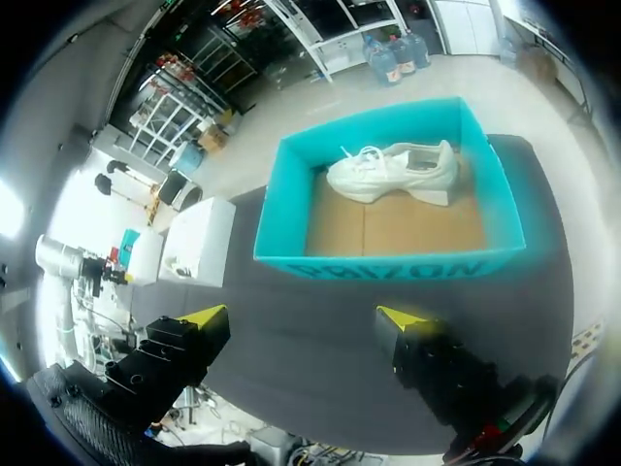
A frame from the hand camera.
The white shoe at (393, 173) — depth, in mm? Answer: I'd estimate 322mm.
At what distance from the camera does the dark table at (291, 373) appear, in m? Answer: Depth: 0.386m.
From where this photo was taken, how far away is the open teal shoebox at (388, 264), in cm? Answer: I'd estimate 24.4cm.
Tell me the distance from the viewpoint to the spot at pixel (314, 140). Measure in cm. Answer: 42.4cm from the camera.
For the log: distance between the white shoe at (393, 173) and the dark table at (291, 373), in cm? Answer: Close to 46.2cm.
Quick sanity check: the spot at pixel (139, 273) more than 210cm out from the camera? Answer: No
